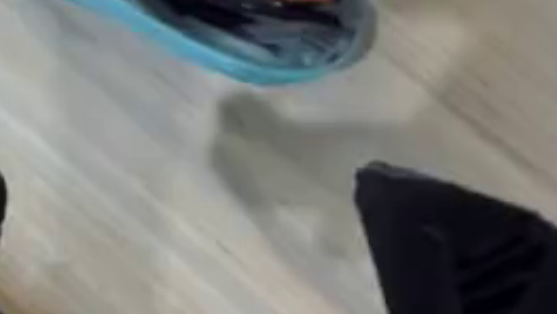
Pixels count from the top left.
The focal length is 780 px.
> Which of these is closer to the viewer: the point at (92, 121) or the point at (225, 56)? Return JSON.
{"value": "point at (225, 56)"}
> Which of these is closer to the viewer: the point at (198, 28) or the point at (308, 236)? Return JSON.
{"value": "point at (198, 28)"}
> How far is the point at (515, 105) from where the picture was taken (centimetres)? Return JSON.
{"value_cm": 40.0}
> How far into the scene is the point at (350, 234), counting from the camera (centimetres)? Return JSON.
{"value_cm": 42.9}
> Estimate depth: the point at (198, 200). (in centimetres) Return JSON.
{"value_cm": 43.8}
